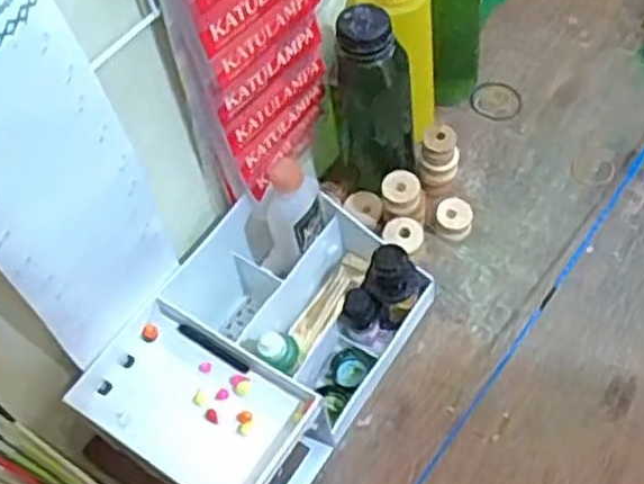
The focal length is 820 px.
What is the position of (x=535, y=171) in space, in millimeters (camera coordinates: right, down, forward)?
(193, -63, 729)

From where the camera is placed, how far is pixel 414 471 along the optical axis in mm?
612

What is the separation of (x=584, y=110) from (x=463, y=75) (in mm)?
119

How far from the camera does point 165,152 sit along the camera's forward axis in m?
0.57

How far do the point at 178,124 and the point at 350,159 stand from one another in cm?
19.2

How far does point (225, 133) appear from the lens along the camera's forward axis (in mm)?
561

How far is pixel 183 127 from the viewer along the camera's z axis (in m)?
0.55

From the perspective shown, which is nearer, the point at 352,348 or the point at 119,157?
the point at 119,157

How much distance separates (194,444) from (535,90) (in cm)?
44.7

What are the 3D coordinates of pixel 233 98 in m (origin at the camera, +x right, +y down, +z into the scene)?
(-0.057, -0.093, 0.538)

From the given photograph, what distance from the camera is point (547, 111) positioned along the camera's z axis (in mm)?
752

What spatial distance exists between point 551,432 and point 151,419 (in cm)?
28.5

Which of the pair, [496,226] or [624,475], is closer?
[624,475]

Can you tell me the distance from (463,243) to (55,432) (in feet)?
1.12

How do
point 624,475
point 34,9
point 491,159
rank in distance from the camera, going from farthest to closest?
point 491,159, point 624,475, point 34,9

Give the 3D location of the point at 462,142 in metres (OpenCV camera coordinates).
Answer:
(0.129, -0.092, 0.748)

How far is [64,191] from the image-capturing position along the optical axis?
439 mm

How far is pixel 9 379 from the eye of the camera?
546 millimetres

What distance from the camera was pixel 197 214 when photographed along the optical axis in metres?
0.62

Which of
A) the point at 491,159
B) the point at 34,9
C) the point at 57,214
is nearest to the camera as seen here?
the point at 34,9

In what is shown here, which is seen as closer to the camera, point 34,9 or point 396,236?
point 34,9

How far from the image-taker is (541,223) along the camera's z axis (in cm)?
69.8

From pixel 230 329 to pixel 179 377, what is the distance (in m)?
0.11
